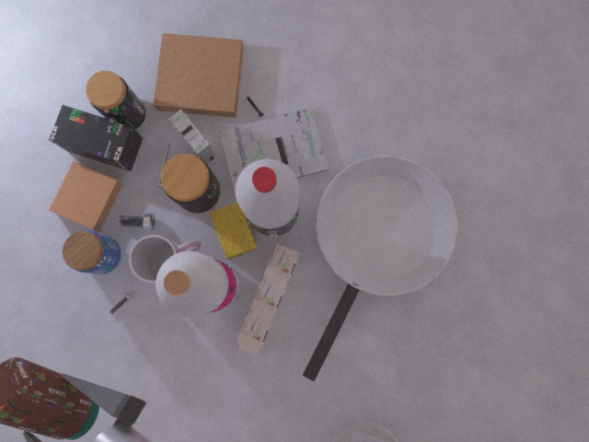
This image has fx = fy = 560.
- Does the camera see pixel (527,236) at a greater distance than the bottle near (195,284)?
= Yes.
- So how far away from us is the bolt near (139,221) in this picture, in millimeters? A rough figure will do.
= 967
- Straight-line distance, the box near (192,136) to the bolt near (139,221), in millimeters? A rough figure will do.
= 179
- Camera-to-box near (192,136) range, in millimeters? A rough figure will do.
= 923
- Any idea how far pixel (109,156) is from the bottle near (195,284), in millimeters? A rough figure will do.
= 353
